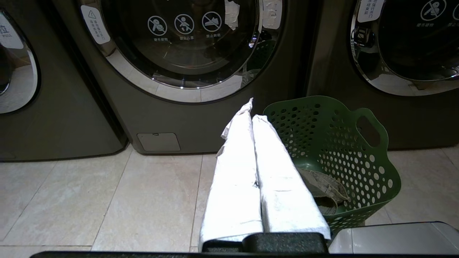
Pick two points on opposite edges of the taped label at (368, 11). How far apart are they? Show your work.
Real size ≈ 5.6 cm
Endpoints: (358, 11), (381, 11)
Apparent size = 381 - 358 = 23 px
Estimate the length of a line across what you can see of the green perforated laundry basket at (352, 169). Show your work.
Real size ≈ 38.9 cm
Endpoints: (310, 96), (376, 211)
Apparent size = √((376 - 310)² + (211 - 96)²) = 133 px
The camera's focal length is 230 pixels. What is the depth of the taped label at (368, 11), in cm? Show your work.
Depth = focal length × real size / apparent size = 230 × 5.6 / 23 = 56.0 cm
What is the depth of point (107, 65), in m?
0.710
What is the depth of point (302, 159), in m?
0.934
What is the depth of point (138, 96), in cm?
79.0
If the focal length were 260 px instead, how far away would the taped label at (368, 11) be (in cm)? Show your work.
Depth = focal length × real size / apparent size = 260 × 5.6 / 23 = 63.3 cm
